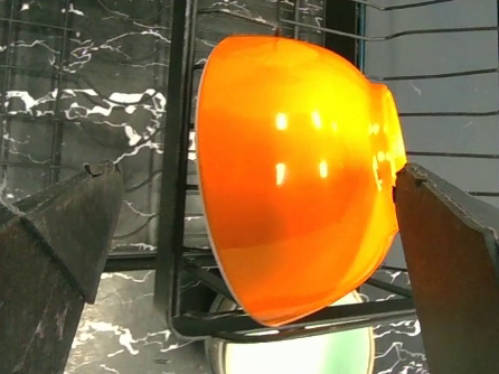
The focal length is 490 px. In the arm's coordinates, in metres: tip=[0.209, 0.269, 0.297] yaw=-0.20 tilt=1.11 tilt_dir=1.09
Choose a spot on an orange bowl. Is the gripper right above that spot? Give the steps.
Orange bowl: pixel (301, 143)
Where the gripper would land: (250, 172)
Offset right in the picture ≈ 0.015 m
Offset up in the picture ≈ 0.009 m
Picture right, in the arm's axes = (cos(yaw), sin(yaw)) = (cos(-0.20), sin(-0.20)) = (0.980, -0.199)
Picture up, in the arm's axes = (-sin(yaw), cos(yaw)) = (0.199, 0.980)
Move = offset right × picture right + offset up × picture up = 0.015 × (0.980, -0.199) + 0.009 × (0.199, 0.980) = (0.016, 0.006) m
Target = tip + move = (0.209, 0.269) + (0.016, 0.006) = (0.225, 0.275) m
Length of the move = √(0.016² + 0.006²) = 0.017 m
Lined up (within 0.02 m)? 0.017 < 0.02, so yes
